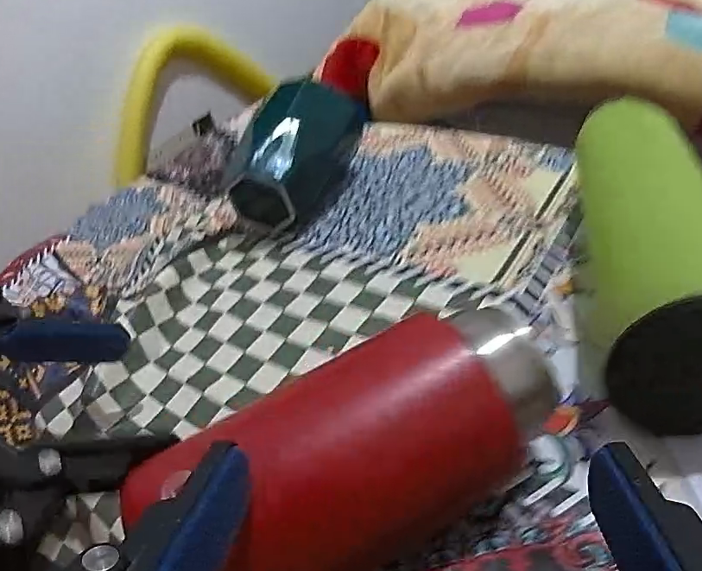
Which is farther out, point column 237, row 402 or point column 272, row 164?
point column 272, row 164
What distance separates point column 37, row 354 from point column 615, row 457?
205 millimetres
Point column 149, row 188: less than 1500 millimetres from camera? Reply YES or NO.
YES
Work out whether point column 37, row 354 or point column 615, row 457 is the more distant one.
point column 37, row 354
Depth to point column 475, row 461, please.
126 millimetres
